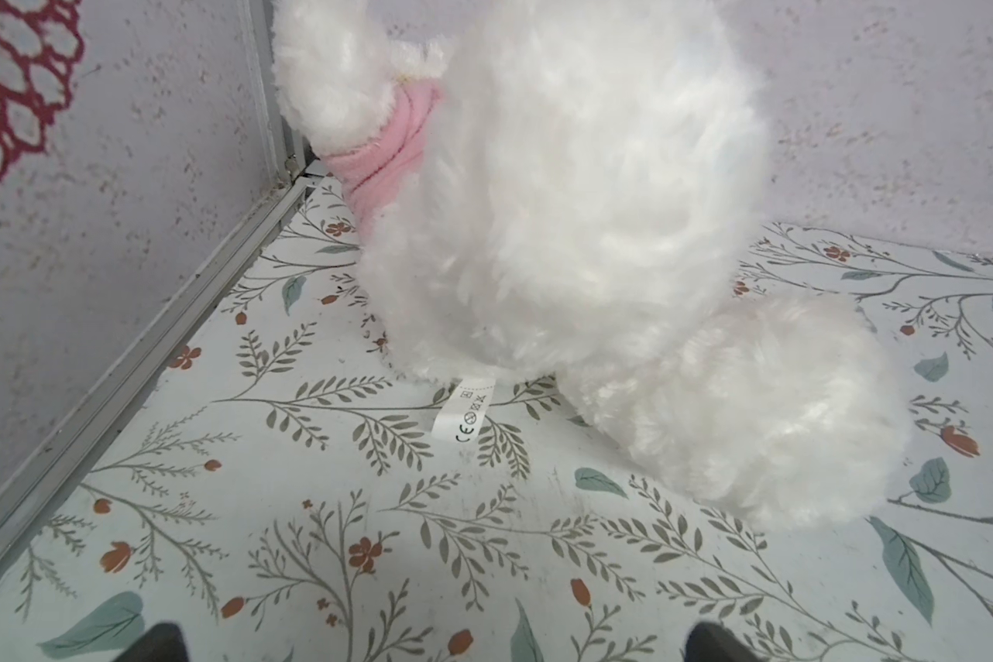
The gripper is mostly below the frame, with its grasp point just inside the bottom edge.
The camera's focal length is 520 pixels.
Relative to the gripper, the plush at (582, 217) is on the right.
For the fingertips to be even with the plush at (582, 217), the arm must advance 4 centimeters.
